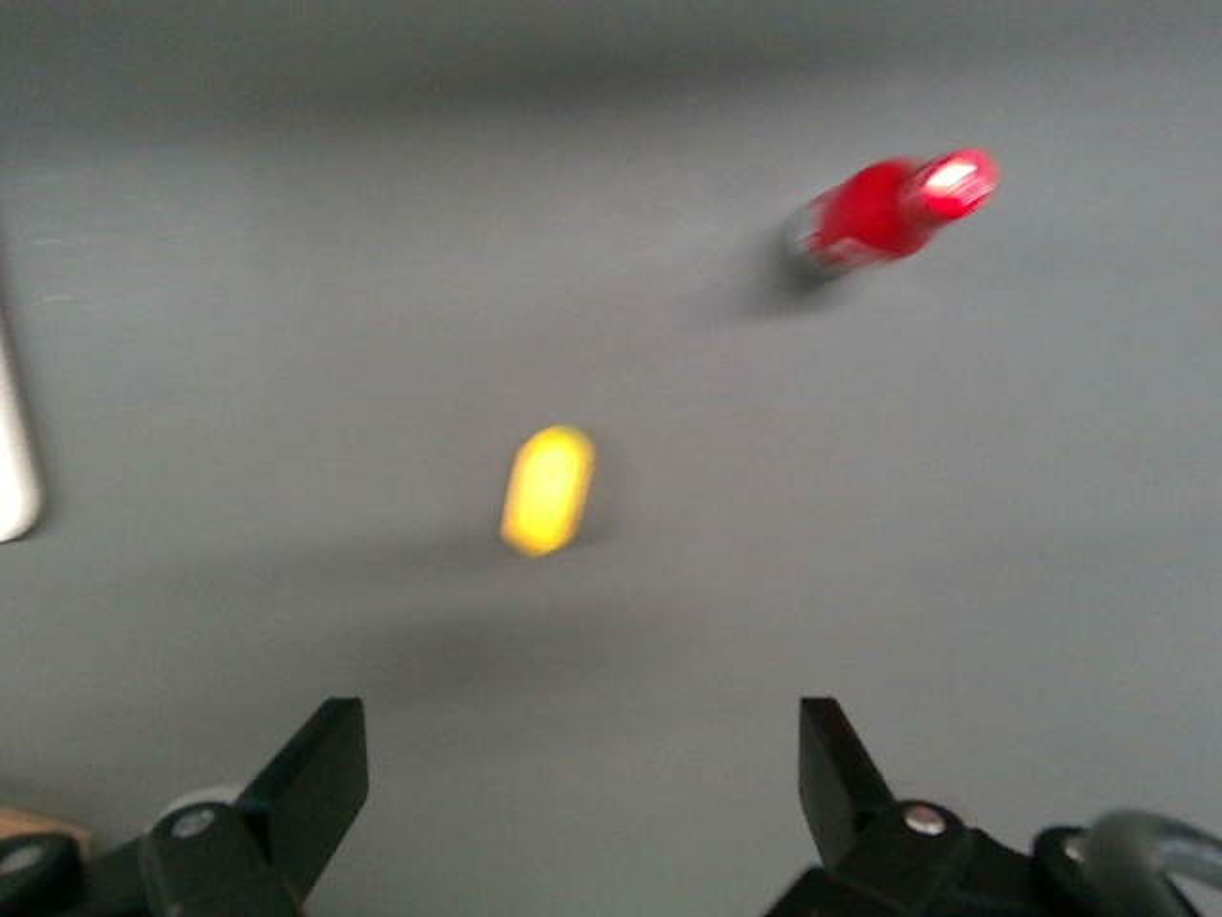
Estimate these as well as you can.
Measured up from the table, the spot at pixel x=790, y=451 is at 0.000 m.
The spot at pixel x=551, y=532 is 0.035 m above the table.
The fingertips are 0.353 m off the table.
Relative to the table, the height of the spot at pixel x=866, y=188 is 0.128 m.
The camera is 0.497 m above the table.
